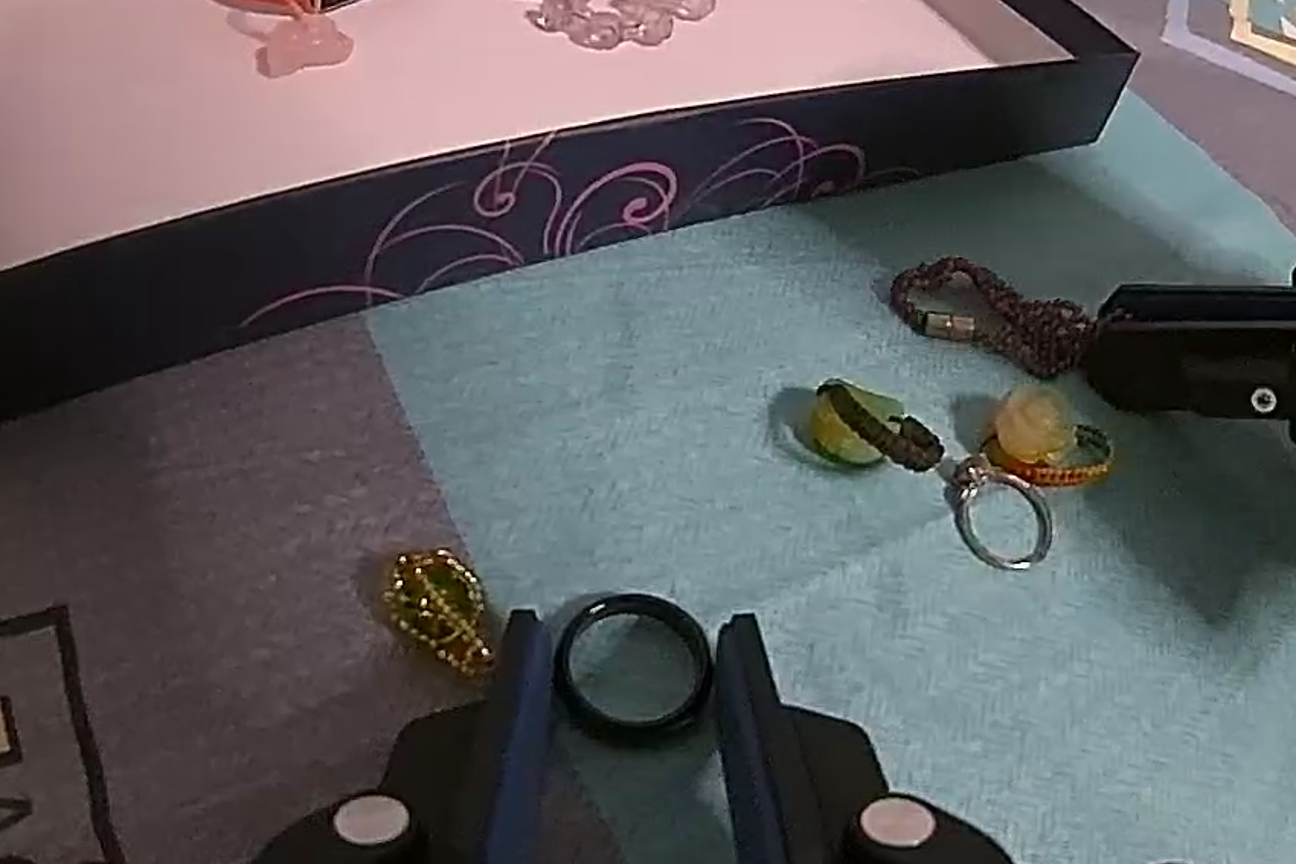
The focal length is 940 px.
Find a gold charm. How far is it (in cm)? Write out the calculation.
Location: (438, 605)
Endpoints: (385, 619), (490, 611)
Span in pixels = √((490 - 385)² + (619 - 611)²) = 105 px
Physical span ≈ 1.5 cm
Distance = focal length · physical span / span in pixels = 940 · 1.5 / 105 = 13.4 cm
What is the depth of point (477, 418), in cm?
15.2
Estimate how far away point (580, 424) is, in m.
0.155
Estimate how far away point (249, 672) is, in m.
0.120
